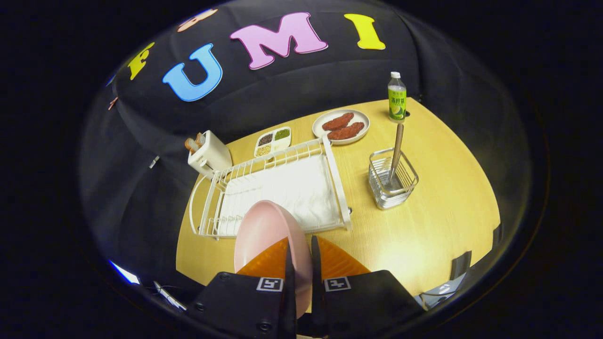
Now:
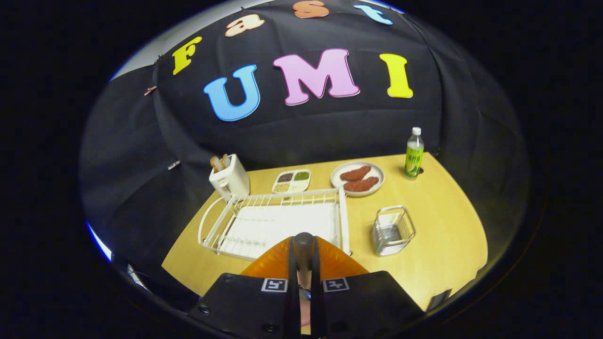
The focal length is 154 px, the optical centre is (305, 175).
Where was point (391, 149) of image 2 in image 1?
[371, 95]
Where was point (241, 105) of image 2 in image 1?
[204, 82]
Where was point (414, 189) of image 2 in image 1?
[404, 131]
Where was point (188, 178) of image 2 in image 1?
[172, 170]
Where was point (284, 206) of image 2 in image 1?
[269, 169]
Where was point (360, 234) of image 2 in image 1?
[355, 185]
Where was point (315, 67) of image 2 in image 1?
[276, 30]
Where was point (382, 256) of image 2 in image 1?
[385, 209]
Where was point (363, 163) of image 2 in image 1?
[345, 110]
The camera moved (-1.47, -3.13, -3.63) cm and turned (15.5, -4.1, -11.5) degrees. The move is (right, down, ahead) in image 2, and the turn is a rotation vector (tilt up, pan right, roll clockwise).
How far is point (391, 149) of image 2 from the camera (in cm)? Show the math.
In image 1: (371, 95)
Lens distortion: too large to triangulate
Depth by eye ≈ 74.8 cm
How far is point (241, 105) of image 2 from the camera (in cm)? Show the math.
In image 1: (204, 82)
Lens distortion: too large to triangulate
Depth by eye ≈ 65.5 cm
